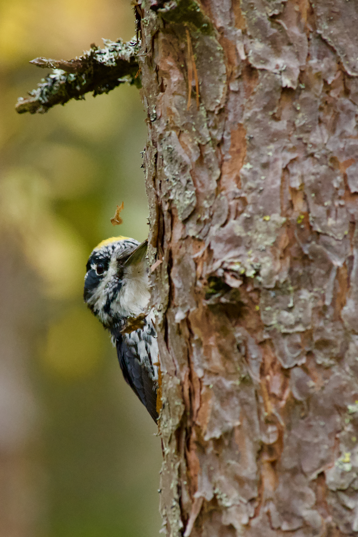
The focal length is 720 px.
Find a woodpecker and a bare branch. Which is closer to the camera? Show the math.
Woodpecker: at (121, 306), depth ≈ 58.2 cm
Bare branch: at (83, 76), depth ≈ 46.6 cm
Comparison: 46.6 < 58.2
Closer to the camera: bare branch
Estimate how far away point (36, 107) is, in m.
0.481
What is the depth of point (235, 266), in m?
0.343
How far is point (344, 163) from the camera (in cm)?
34.4
